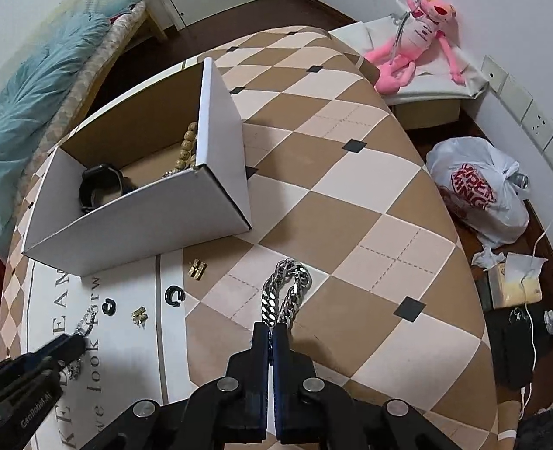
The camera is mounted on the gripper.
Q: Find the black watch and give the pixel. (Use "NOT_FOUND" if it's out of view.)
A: (101, 183)
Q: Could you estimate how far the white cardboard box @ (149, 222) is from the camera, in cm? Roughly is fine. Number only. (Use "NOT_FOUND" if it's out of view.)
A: 15
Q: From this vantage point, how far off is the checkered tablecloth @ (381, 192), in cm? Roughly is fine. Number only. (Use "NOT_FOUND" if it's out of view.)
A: 17
